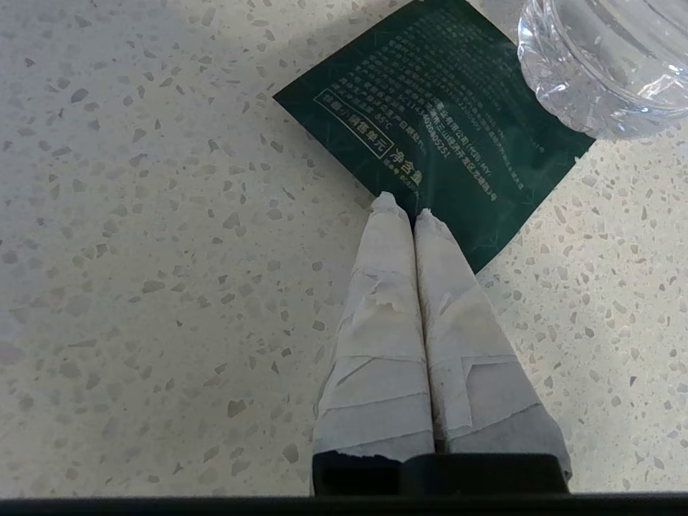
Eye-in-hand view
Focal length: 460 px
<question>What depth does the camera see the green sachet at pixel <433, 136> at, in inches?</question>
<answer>The camera is separated from the green sachet at pixel <433, 136> by 5.2 inches.</answer>
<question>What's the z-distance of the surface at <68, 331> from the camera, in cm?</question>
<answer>Along the camera's viewing axis, the surface at <68, 331> is 10.7 centimetres out.</answer>
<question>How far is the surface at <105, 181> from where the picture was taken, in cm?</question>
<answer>The camera sees the surface at <105, 181> at a depth of 11.8 centimetres.</answer>
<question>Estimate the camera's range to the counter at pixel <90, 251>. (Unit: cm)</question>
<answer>Measured from the camera, the counter at pixel <90, 251> is 11.3 centimetres away.</answer>
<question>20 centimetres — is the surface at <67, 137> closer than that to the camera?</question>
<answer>yep</answer>
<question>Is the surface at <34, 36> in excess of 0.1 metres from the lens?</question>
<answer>yep</answer>
